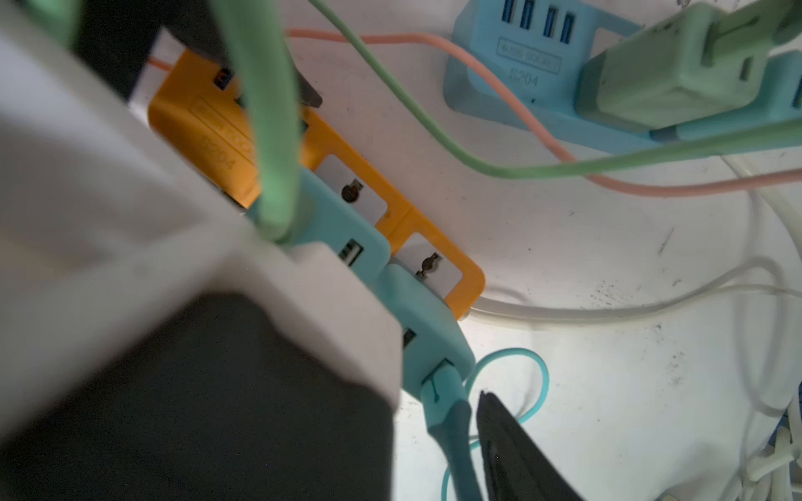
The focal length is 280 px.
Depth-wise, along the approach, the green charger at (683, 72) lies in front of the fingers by 2 inches.
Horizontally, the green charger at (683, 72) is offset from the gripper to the right.
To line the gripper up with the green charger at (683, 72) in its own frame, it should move 4 inches right and 4 inches up.
